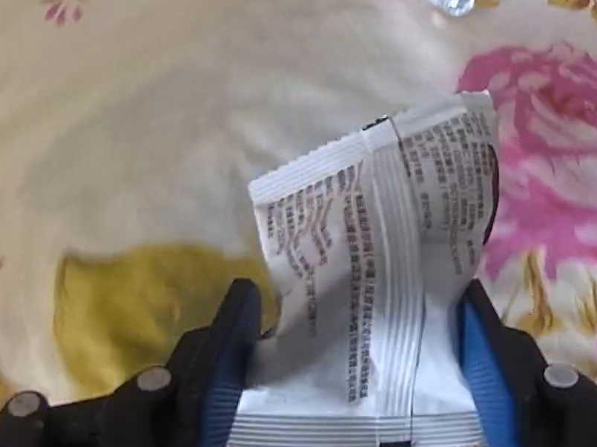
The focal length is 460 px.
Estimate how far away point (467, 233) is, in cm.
11.0
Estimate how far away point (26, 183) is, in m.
0.162
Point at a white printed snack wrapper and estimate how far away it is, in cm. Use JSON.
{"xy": [372, 227], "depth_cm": 10.8}
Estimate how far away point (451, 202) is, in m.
0.108
